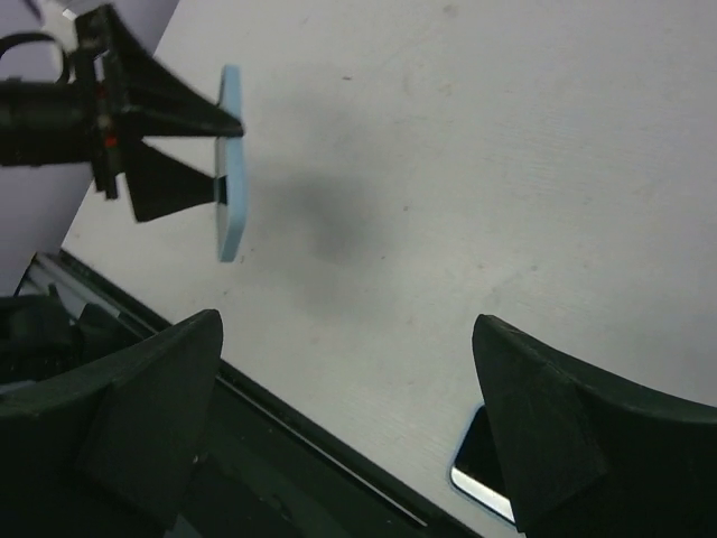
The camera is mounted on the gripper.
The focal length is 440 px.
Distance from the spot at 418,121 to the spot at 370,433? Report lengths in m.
approximately 0.302 meters
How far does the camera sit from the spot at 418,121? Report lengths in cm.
approximately 44.4 centimeters
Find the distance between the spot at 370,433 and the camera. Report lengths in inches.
approximately 15.1 inches
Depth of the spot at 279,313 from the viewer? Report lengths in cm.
approximately 45.8 centimeters
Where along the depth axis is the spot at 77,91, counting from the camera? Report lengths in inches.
approximately 11.5 inches
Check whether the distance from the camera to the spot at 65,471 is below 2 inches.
no
